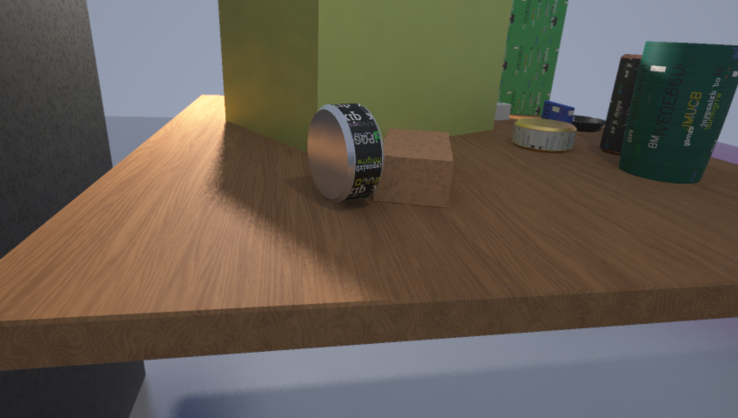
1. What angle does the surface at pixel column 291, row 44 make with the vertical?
0 degrees
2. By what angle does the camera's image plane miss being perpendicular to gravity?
69 degrees
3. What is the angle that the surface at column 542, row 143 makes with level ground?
90 degrees
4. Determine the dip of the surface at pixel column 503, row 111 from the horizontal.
90 degrees
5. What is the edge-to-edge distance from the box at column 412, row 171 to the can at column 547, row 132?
18 centimetres
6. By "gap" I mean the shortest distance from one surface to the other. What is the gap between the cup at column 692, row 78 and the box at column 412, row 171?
23 centimetres
